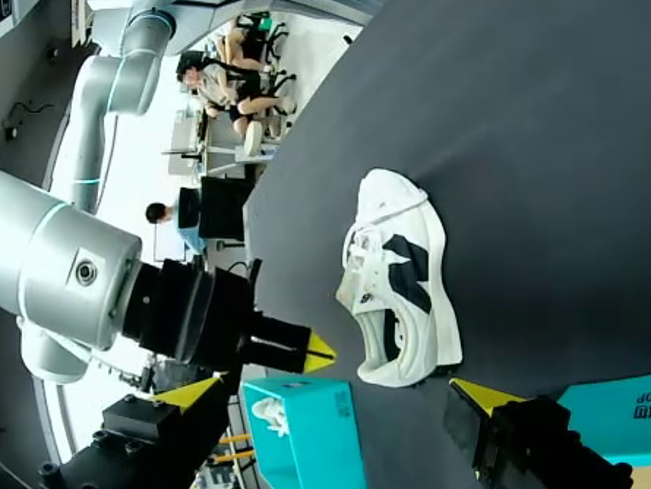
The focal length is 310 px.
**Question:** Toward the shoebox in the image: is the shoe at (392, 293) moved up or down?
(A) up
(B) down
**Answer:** (B)

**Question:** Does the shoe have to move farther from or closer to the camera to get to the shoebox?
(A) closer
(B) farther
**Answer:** (B)

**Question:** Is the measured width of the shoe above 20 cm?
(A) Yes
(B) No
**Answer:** (B)

